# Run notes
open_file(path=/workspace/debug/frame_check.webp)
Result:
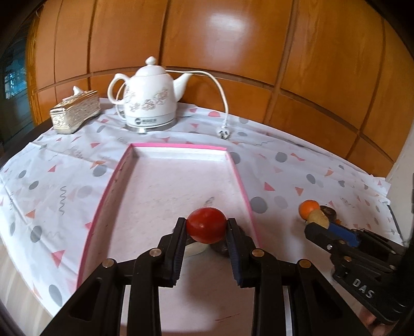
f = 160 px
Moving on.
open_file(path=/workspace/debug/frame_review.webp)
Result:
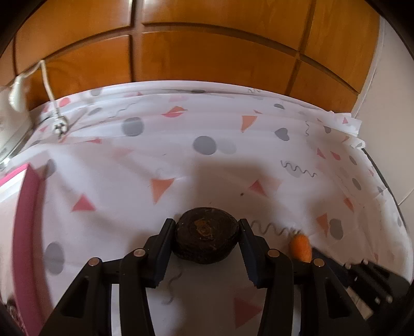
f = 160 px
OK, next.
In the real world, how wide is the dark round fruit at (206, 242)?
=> 0.043 m
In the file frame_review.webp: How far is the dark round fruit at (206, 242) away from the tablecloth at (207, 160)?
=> 0.106 m
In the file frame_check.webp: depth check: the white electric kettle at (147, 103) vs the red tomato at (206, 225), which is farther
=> the white electric kettle
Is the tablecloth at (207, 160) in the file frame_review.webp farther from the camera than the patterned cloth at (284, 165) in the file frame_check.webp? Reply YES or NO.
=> NO
